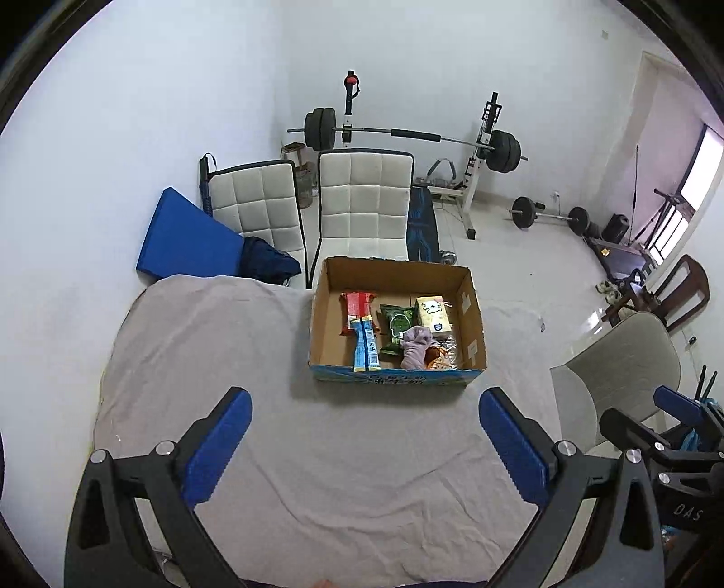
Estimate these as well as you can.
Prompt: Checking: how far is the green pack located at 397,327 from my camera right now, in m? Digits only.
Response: 0.591

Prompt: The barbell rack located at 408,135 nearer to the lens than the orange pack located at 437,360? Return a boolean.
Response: false

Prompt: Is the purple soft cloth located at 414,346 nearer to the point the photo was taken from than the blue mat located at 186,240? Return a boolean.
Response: true

